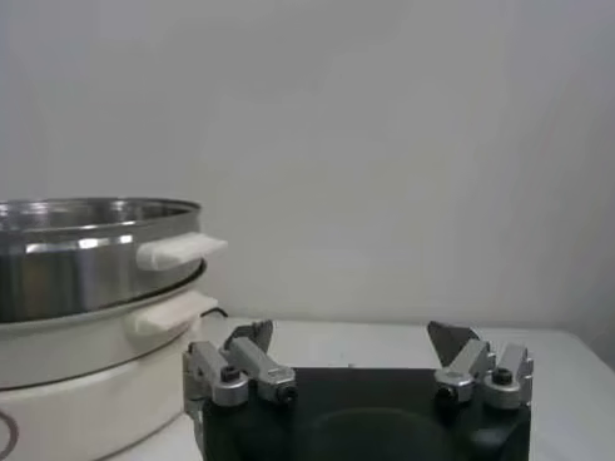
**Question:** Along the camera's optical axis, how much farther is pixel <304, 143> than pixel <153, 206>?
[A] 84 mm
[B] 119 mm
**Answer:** B

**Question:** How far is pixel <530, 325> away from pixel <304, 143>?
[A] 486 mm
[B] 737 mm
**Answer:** A

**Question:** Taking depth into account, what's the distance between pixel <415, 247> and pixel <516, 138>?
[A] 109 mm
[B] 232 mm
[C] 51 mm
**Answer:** B

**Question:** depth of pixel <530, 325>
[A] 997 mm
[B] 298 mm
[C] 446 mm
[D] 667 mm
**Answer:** D

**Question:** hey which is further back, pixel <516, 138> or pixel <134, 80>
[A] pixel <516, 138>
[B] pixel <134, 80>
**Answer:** B

